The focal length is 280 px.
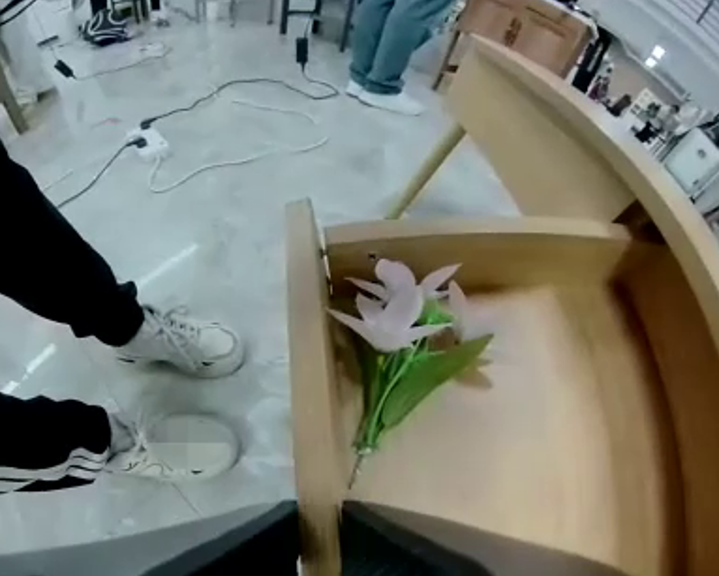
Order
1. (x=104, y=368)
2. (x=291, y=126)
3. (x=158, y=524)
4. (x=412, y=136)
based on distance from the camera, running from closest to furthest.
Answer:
(x=158, y=524) < (x=104, y=368) < (x=291, y=126) < (x=412, y=136)

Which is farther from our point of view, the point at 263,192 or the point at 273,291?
the point at 263,192

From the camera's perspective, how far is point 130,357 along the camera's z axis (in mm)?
357

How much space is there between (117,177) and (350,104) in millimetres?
971

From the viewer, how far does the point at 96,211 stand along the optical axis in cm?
57.2

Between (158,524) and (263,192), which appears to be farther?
(263,192)

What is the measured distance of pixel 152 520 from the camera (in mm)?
263

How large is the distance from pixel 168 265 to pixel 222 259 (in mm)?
120

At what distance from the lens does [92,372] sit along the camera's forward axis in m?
0.361

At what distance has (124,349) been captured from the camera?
340 mm

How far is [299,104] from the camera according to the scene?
110.8cm

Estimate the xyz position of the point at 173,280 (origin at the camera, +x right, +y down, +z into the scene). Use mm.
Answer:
(-378, -31, 515)

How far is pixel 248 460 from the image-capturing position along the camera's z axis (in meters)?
0.363

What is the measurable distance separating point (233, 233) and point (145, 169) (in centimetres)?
41.2

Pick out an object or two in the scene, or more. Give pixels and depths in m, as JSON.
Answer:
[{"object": "white shoe", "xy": [171, 342], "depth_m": 0.360}]

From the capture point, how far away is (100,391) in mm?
348

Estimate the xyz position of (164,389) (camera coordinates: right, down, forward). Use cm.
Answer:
(-33.1, 16.0, 38.7)

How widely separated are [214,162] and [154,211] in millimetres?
248
